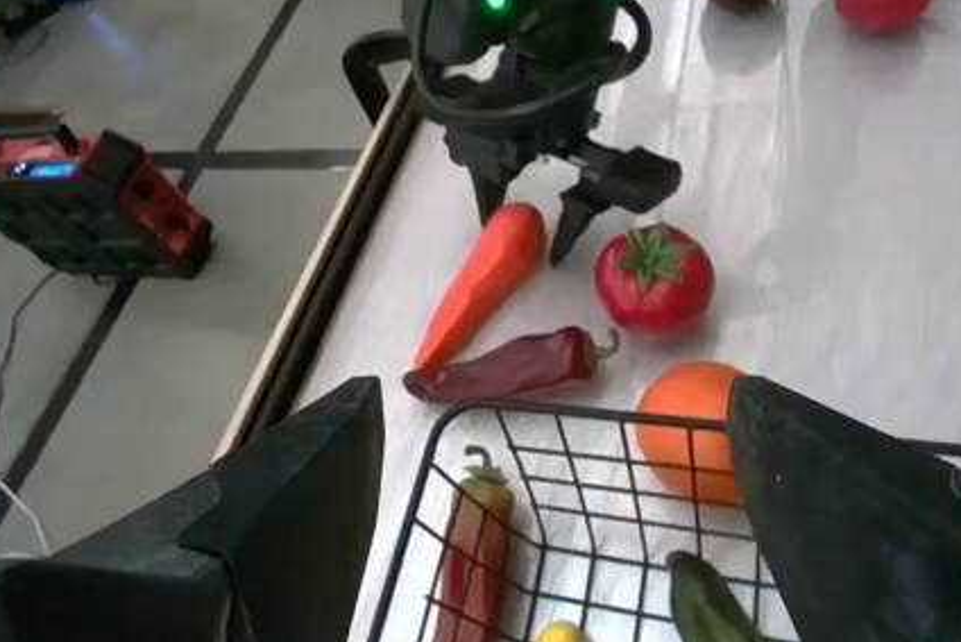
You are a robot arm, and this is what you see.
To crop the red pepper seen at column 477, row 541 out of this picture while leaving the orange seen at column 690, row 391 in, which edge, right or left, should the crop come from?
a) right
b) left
b)
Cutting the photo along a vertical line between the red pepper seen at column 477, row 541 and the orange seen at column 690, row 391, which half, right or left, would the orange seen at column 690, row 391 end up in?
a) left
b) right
b)
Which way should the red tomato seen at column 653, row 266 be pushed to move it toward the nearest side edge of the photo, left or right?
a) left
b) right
b)
